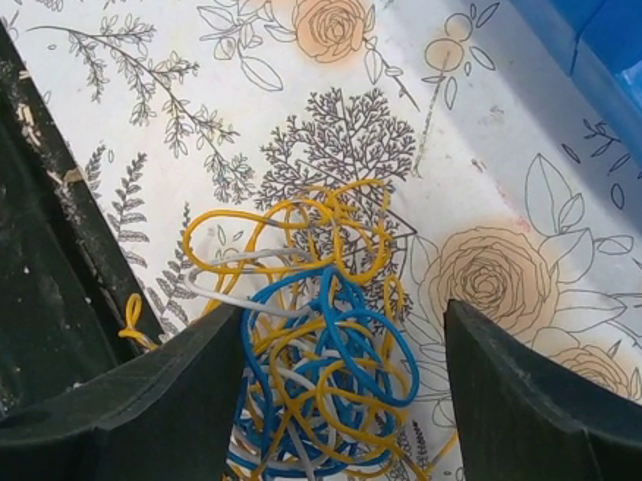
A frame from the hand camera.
sensor-to-spot at pixel (317, 228) distance: 199 millimetres
farther from camera (the spot at pixel (559, 333) vs the spot at pixel (286, 239)): The spot at pixel (286, 239)
distance camera to the spot at pixel (330, 98): 201 millimetres
depth to the spot at pixel (456, 129): 185 millimetres
lens-to-spot at pixel (185, 244) distance: 214 millimetres
distance the spot at pixel (456, 129) to the spot at pixel (185, 244): 105 millimetres
depth of the spot at pixel (283, 60): 208 millimetres
